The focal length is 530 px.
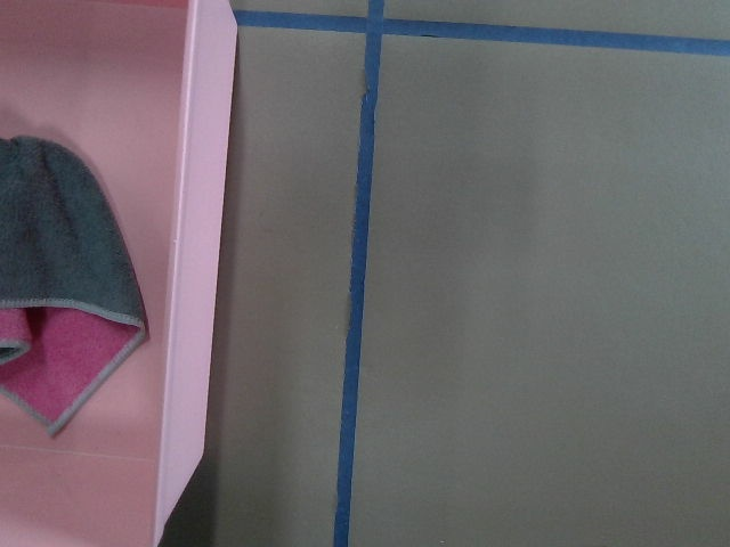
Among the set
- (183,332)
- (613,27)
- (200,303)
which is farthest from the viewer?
(613,27)

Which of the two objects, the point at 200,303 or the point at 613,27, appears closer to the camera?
the point at 200,303

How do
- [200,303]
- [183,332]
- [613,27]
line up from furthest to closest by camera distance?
[613,27]
[200,303]
[183,332]

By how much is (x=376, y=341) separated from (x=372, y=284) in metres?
0.04

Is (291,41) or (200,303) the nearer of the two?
(200,303)

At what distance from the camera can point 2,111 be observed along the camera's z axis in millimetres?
352

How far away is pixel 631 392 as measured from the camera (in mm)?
359

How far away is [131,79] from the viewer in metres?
0.35

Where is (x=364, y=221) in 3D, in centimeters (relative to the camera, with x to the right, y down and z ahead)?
(-0.1, -3.4, 35.5)

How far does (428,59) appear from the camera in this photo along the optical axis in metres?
0.35

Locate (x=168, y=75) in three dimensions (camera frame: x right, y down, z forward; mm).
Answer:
(-131, -130, 350)

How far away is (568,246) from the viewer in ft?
1.16

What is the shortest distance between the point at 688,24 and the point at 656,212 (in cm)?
12.6

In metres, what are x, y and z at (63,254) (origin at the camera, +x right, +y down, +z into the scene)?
(-0.194, -0.011, 0.337)

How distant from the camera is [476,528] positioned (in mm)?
363

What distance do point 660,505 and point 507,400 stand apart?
13.0 cm

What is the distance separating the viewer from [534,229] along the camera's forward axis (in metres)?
0.35

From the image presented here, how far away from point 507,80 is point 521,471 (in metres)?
0.26

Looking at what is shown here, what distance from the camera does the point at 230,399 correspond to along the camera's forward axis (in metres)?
0.36

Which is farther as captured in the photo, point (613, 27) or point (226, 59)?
point (613, 27)

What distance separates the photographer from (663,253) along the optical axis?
0.35 metres

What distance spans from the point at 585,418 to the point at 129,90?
1.242ft

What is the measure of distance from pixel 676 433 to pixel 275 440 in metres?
0.27
